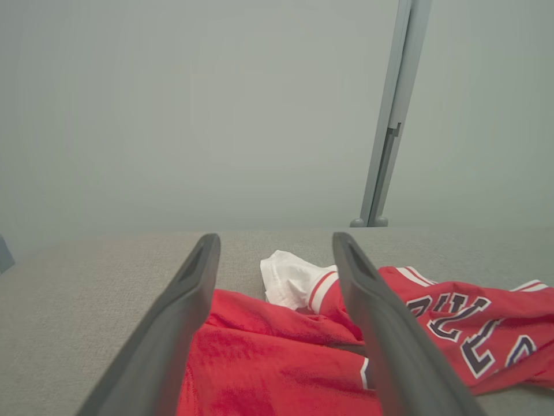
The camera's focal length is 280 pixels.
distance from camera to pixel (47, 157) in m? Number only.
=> 0.632
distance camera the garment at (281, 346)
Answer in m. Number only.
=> 0.208
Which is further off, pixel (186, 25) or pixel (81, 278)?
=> pixel (186, 25)
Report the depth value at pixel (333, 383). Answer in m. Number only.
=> 0.195
